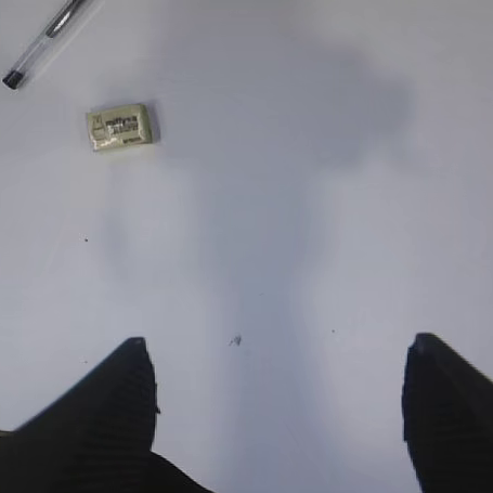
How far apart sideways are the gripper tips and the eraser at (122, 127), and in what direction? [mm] About 81 mm to the left, I think.
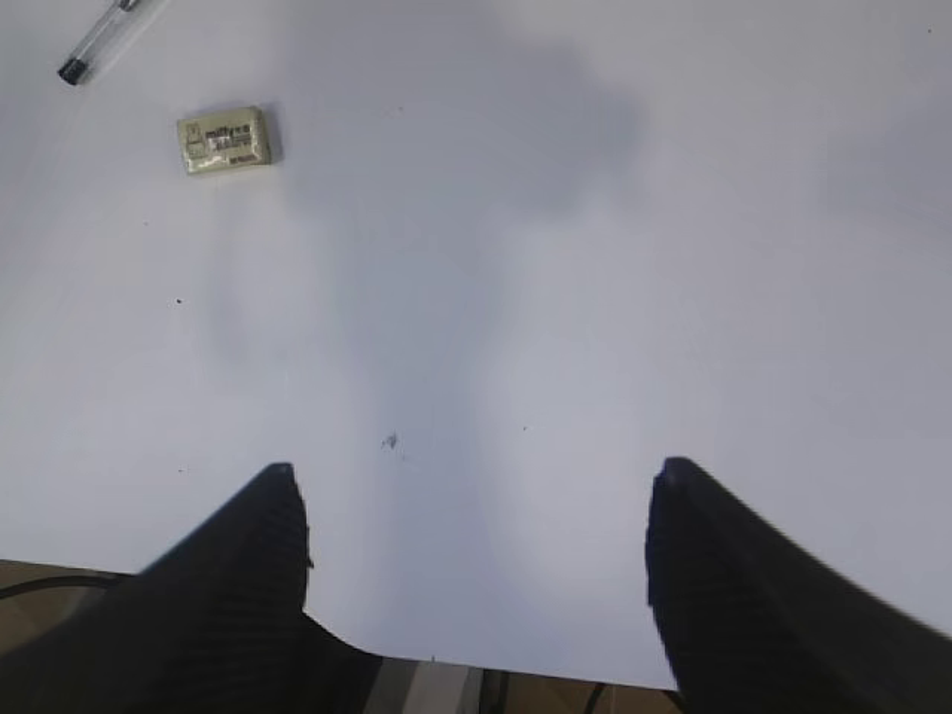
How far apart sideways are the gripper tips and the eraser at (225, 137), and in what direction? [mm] About 93 mm to the left, I think.
